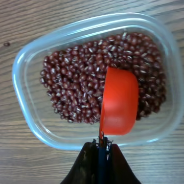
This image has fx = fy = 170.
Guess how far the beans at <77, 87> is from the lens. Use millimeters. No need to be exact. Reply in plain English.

186 mm.

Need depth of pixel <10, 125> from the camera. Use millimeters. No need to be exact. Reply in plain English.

292 mm or so.

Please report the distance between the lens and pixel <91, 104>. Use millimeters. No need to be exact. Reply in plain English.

Somewhere near 189 mm.

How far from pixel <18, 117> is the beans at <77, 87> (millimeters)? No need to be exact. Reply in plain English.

About 149 mm apart.

